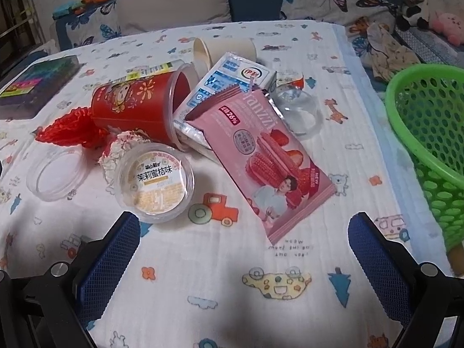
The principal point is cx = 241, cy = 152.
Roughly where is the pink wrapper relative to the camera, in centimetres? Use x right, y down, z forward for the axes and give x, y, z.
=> (1.9, 1.8, 20.1)
